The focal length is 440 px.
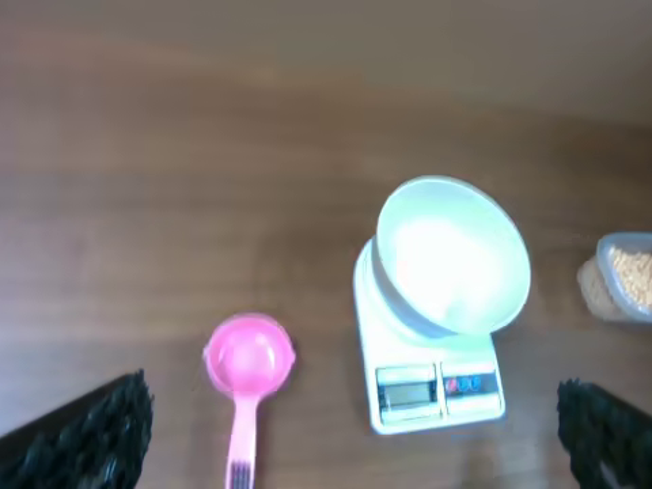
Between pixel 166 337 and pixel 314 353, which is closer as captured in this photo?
pixel 166 337

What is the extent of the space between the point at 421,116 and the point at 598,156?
34.2 centimetres

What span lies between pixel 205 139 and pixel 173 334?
0.234 meters

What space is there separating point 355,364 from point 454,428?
4.82 inches

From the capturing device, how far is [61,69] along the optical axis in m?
0.522

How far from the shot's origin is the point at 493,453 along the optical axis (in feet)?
1.446

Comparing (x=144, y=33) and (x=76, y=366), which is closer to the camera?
(x=76, y=366)

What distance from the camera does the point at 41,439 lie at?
0.069 meters

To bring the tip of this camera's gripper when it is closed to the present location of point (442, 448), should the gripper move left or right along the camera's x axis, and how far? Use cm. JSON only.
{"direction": "right", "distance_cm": 10.9}

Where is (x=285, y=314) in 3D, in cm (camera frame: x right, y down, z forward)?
(-4.0, 7.1, 45.4)

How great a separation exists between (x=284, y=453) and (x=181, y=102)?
0.409 m

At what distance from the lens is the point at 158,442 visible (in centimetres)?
37.6

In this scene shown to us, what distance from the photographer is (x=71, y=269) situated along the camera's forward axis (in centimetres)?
42.3

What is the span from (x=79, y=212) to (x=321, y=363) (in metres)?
0.279

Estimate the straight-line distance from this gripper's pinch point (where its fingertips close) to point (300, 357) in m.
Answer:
0.353

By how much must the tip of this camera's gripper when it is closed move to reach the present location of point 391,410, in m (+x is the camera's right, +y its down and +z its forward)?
(0.056, 0.126, 0.323)

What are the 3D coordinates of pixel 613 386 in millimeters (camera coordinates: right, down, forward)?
(358, 177, 515)

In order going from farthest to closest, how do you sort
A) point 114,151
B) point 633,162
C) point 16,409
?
point 633,162 → point 114,151 → point 16,409

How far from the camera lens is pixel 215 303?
44.2 centimetres

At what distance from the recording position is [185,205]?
1.583 ft

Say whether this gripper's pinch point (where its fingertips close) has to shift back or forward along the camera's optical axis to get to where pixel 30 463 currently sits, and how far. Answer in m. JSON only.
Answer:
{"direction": "back", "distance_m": 0.028}

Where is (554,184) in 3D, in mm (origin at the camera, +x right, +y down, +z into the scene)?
(359, -95, 660)

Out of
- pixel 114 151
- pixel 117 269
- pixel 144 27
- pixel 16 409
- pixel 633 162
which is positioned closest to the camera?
pixel 16 409

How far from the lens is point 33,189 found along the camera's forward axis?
449mm

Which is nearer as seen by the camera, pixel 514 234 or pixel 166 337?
pixel 166 337

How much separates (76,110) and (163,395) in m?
0.325

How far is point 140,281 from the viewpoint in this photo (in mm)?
433
